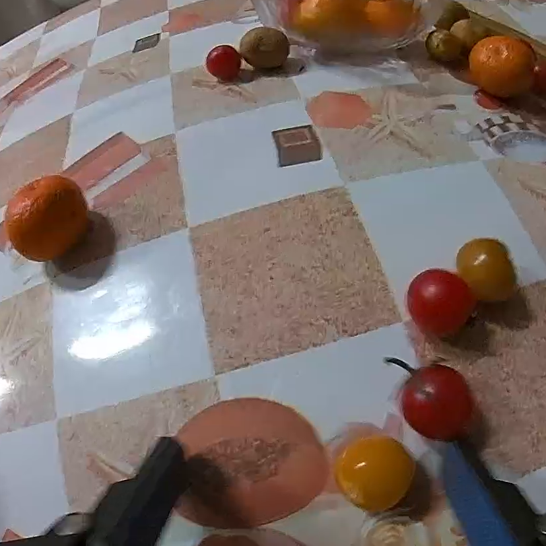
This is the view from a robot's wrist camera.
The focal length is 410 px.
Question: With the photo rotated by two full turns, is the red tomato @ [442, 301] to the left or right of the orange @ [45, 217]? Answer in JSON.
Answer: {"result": "right"}

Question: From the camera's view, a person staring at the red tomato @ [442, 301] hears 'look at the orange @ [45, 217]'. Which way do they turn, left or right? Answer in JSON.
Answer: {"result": "left"}

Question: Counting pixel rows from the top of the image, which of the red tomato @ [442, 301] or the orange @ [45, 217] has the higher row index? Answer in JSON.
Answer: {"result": "the red tomato"}

